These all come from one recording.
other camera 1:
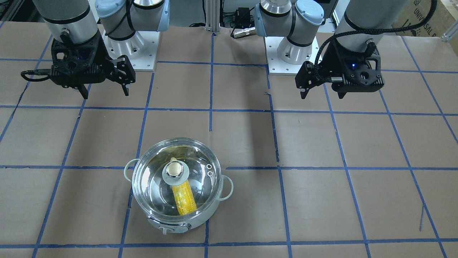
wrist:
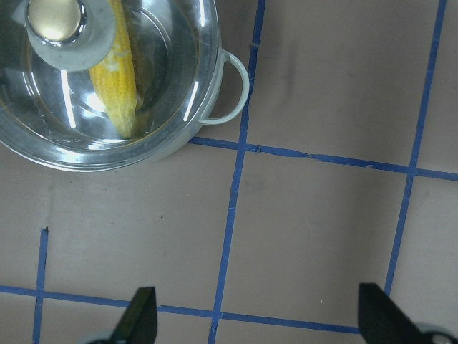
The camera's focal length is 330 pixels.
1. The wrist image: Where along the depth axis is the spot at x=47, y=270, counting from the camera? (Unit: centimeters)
45.3
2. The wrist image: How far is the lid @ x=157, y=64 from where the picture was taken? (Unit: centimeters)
39.2
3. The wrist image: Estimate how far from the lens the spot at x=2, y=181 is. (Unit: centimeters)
43.8
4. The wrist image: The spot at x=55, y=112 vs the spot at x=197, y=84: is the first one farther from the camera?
Yes
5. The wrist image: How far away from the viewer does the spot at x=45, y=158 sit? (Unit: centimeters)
30.5
